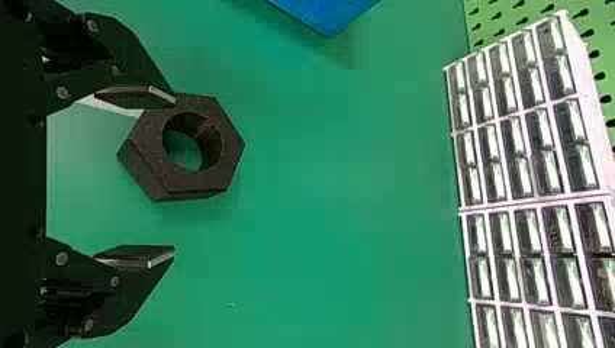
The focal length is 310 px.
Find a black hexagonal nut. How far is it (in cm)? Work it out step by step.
Pixel: (197, 119)
Edge pixels: (137, 182), (229, 122)
Span in the image = sqrt((229 - 137)^2 + (182 - 122)^2) = 110 px
True span: about 9.0 cm
Depth = focal length * true span / span in the image = 310 * 9.0 / 110 = 25.4 cm
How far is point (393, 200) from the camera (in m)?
0.497
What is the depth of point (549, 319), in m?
0.481
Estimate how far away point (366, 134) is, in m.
0.484
